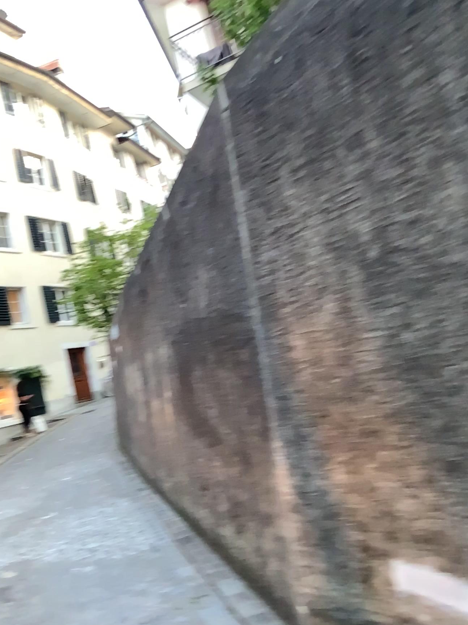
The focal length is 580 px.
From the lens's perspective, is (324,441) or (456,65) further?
(324,441)

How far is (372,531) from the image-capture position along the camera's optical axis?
2.19m

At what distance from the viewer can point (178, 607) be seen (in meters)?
3.44

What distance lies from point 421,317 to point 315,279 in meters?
0.59

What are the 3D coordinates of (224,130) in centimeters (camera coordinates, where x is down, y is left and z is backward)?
(-98, 5, -309)

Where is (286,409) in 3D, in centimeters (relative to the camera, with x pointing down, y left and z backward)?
(45, -24, -269)

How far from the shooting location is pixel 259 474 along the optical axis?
121 inches

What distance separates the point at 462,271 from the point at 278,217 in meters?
1.06

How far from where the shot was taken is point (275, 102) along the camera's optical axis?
2607 mm

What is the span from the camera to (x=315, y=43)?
233 centimetres

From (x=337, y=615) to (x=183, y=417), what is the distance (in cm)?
246

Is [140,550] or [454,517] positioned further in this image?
[140,550]

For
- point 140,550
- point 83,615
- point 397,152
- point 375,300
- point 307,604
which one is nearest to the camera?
point 397,152

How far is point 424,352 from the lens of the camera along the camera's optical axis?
1924mm

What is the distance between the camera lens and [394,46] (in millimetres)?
1956

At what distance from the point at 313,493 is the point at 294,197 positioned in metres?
1.29

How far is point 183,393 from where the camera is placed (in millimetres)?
4585

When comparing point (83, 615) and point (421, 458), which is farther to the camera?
point (83, 615)

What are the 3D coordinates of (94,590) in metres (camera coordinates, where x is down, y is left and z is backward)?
(1.91, 0.96, -4.00)

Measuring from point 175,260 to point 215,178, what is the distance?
51.2 inches

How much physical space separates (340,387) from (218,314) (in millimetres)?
1308

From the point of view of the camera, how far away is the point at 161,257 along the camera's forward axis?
499 cm

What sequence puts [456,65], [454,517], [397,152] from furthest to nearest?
[397,152] > [454,517] > [456,65]
